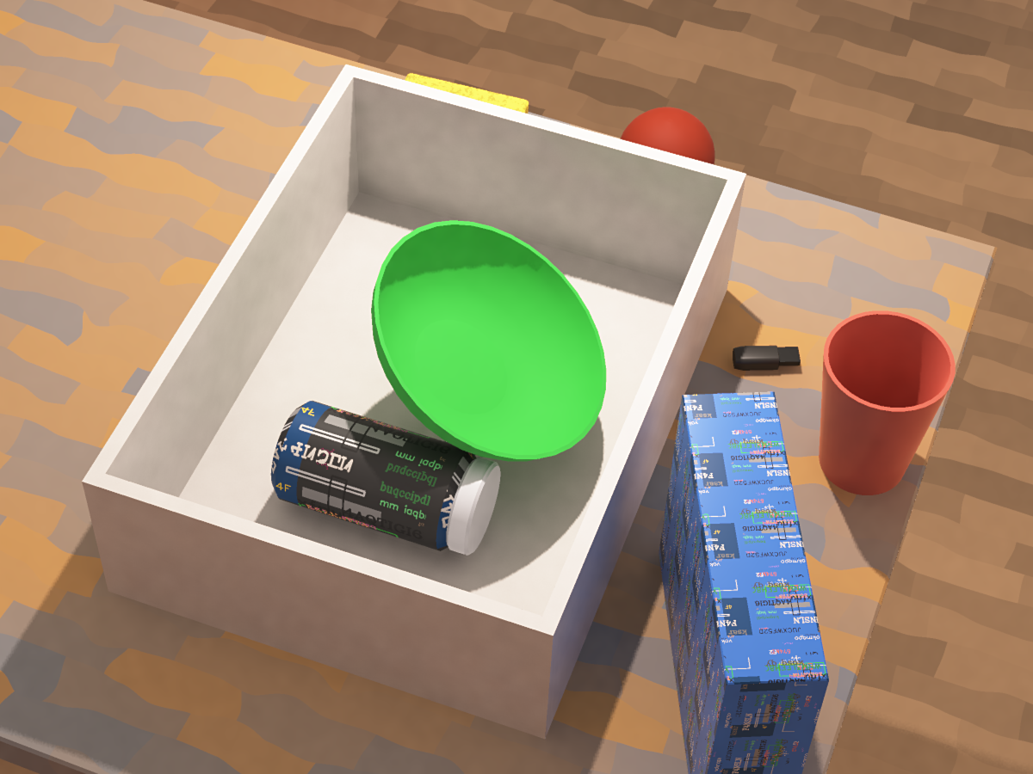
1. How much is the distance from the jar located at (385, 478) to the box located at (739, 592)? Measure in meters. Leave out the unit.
0.27
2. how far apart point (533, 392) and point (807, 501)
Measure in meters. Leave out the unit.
0.20
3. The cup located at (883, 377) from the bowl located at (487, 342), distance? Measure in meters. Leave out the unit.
0.27
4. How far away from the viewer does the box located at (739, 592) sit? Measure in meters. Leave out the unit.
1.10
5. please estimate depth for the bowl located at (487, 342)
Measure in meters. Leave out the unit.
1.36
